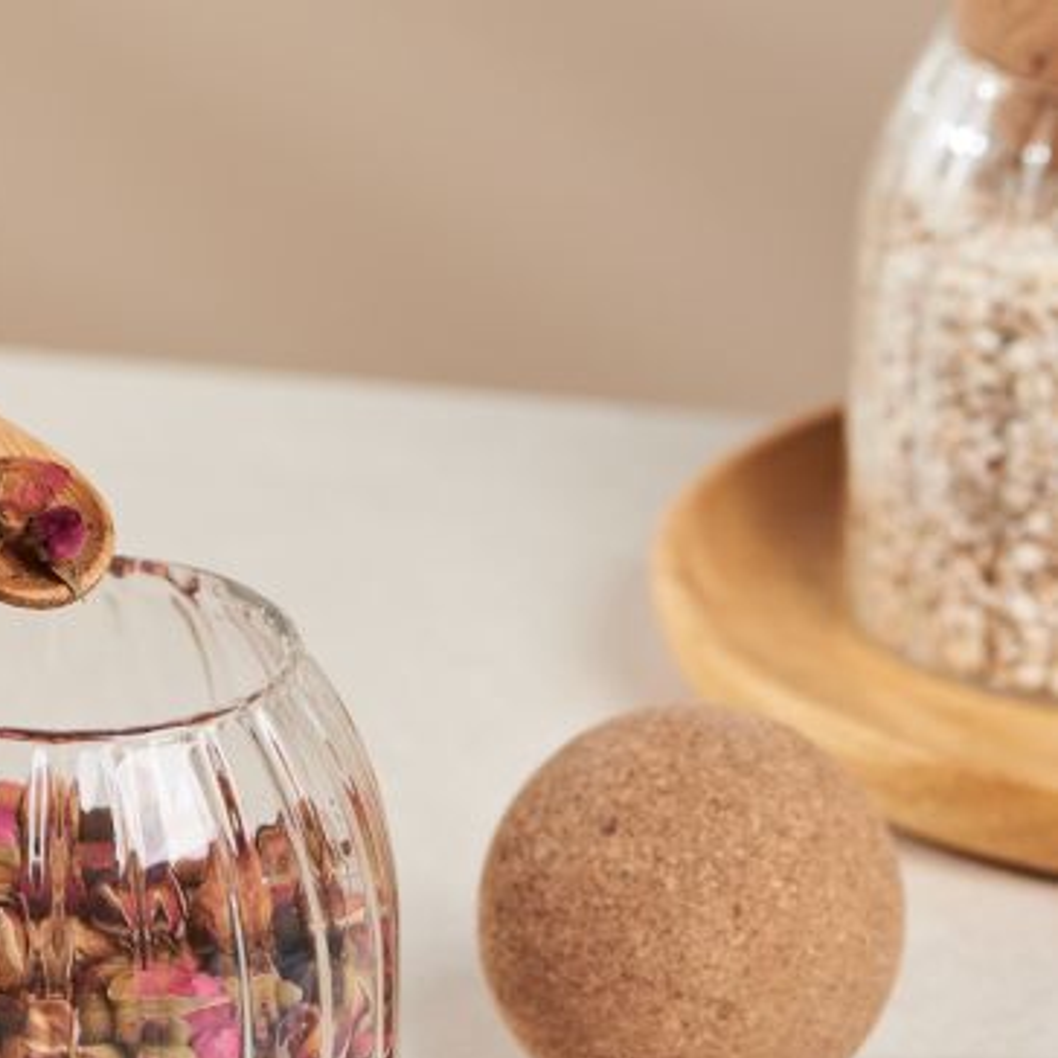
- What distance separates the glass jar rim seen at (120, 568) from the camera?
(A) 28.4 inches
(B) 17.4 inches
- (A) 28.4 inches
